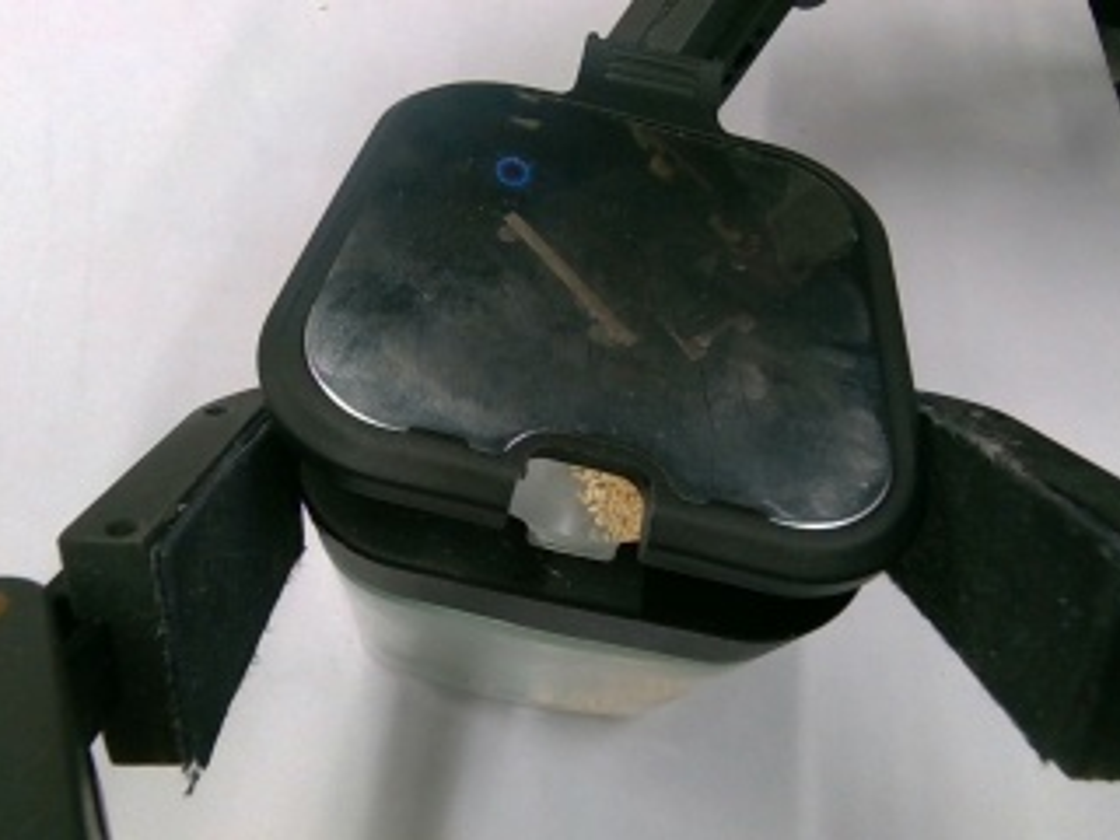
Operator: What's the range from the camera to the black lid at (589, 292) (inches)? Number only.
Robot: 3.4
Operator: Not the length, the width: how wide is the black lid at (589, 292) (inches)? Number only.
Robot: 2.7
